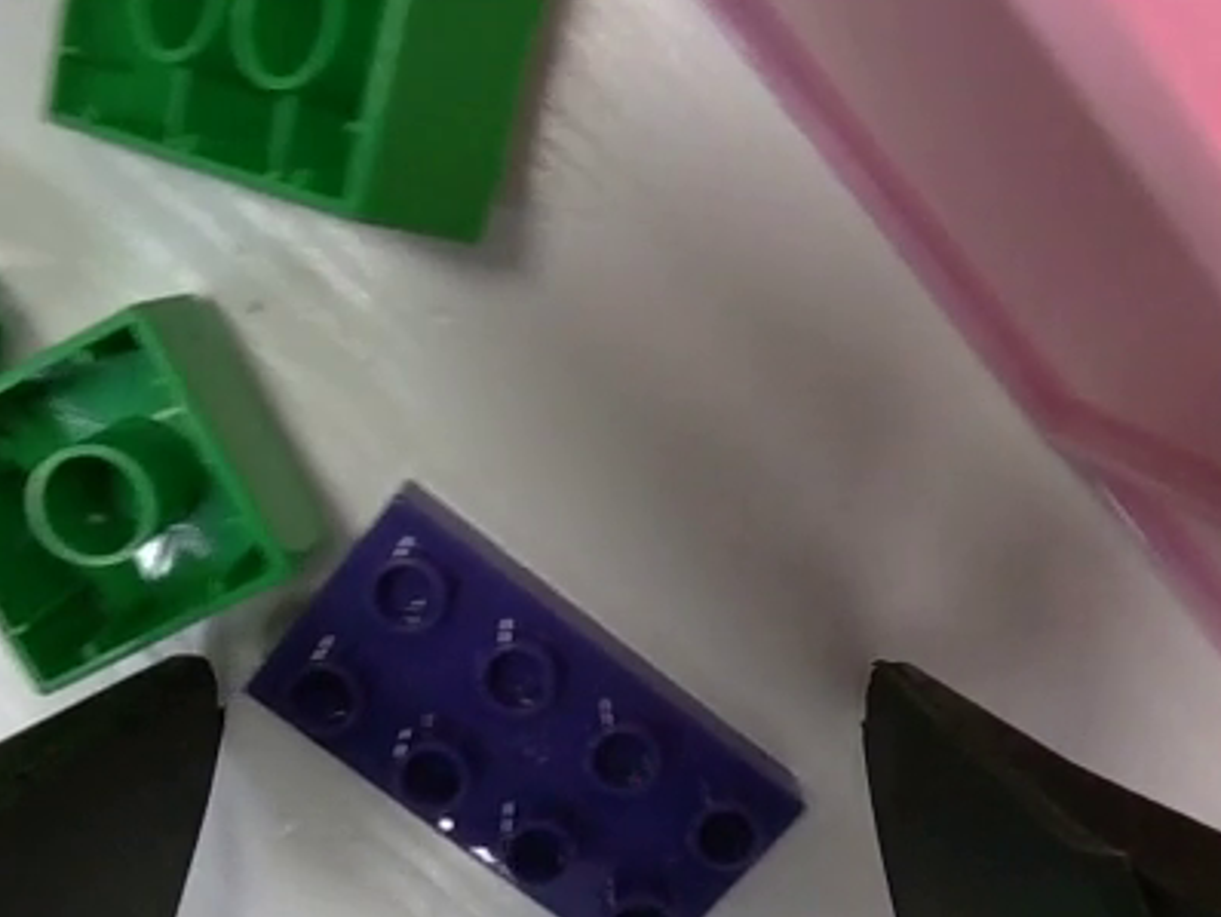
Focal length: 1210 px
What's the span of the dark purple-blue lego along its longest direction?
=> 6.2 cm
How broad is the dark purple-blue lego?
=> 3.2 cm
